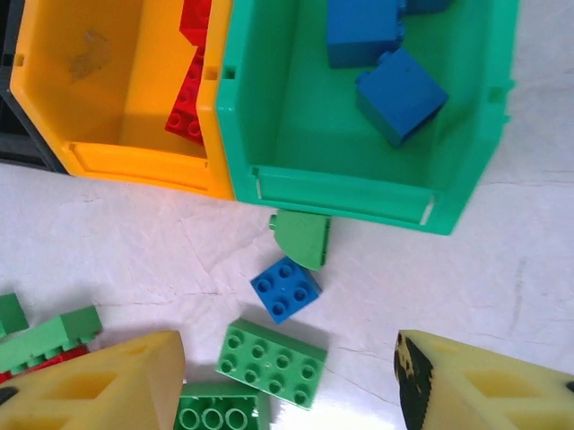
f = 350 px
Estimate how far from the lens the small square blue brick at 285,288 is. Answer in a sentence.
Along the camera's viewing axis, the small square blue brick at 285,288 is 21.3 cm out.

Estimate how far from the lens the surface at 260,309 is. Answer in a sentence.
The range from the camera to the surface at 260,309 is 23.6 cm.

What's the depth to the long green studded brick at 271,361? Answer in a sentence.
Relative to the camera, the long green studded brick at 271,361 sits at a depth of 21.3 cm.

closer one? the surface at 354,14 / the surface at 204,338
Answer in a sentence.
Looking at the surface at 354,14 and the surface at 204,338, the camera sits closer to the surface at 354,14.

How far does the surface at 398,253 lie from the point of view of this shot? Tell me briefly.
The surface at 398,253 sits 21.7 cm from the camera.

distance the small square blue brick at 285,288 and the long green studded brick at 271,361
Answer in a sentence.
Between the small square blue brick at 285,288 and the long green studded brick at 271,361, the distance is 4.5 cm.

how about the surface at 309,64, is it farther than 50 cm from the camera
No.

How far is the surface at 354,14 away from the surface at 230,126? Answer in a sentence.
A string stretched from the surface at 354,14 to the surface at 230,126 would measure 9.7 cm.

